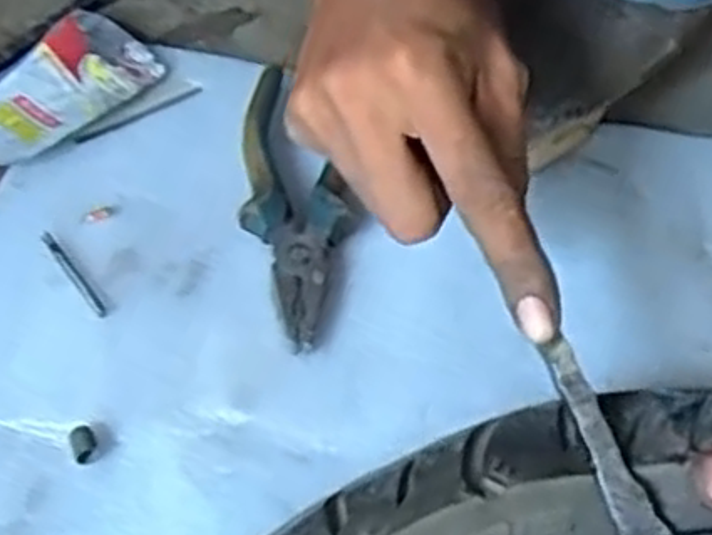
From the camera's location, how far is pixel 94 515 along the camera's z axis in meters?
0.398

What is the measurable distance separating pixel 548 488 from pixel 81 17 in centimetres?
35.7

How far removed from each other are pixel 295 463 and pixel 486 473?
10.9cm

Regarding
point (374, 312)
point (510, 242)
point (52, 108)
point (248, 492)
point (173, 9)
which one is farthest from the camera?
point (173, 9)

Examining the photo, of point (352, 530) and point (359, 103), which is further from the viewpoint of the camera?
point (359, 103)

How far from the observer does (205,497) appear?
40.7 cm

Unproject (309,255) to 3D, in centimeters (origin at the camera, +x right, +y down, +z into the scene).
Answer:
(-2.1, -0.5, 46.8)

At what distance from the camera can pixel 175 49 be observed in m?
0.546

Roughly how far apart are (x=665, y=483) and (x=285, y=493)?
0.141 metres

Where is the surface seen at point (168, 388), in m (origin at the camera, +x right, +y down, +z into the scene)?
(-0.077, 0.049, 0.431)

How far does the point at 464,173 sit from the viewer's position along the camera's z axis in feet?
1.143

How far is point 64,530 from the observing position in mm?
393

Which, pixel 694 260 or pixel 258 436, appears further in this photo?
pixel 694 260

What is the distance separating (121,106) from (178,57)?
0.045 m

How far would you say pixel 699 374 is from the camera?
455mm

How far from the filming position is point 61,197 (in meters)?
0.482

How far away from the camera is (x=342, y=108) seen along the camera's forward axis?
0.364 meters

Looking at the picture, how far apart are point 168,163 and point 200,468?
16.1 centimetres

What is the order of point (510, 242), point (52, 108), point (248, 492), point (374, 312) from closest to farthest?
point (510, 242) < point (248, 492) < point (374, 312) < point (52, 108)

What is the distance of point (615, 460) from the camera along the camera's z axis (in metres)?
0.338

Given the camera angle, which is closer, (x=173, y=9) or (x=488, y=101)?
(x=488, y=101)

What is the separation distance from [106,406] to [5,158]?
146mm

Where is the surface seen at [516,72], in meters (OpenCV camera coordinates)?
(0.058, -0.070, 0.382)
